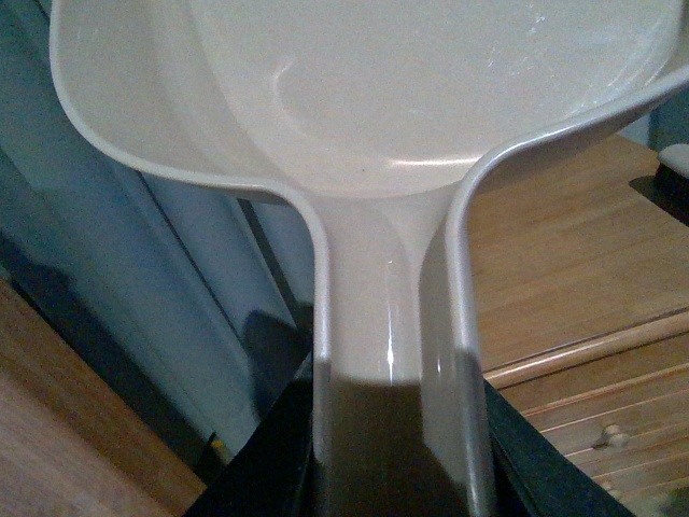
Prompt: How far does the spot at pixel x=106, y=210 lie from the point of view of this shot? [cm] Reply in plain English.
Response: The depth of the spot at pixel x=106, y=210 is 65.5 cm.

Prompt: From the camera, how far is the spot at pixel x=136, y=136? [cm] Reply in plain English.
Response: In this image, the depth of the spot at pixel x=136, y=136 is roughly 14.5 cm.

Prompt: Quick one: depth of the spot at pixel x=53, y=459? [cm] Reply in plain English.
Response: Measured from the camera, the spot at pixel x=53, y=459 is 33.6 cm away.

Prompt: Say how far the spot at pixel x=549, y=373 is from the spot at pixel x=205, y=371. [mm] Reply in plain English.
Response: The spot at pixel x=549, y=373 and the spot at pixel x=205, y=371 are 651 mm apart.

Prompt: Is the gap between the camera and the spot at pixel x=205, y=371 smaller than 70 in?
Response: yes

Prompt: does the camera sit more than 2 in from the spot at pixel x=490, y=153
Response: yes

